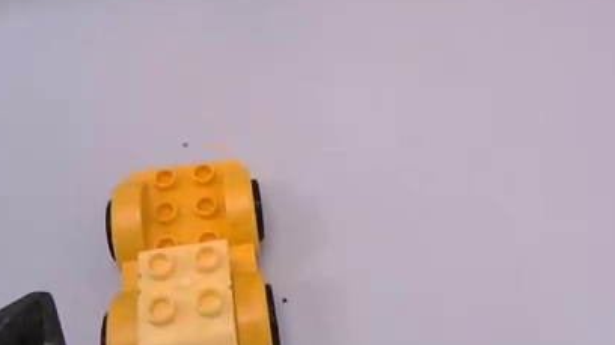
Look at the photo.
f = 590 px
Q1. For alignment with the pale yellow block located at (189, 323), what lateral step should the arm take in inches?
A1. left by 2.1 inches

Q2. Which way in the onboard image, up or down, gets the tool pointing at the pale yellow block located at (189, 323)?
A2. down

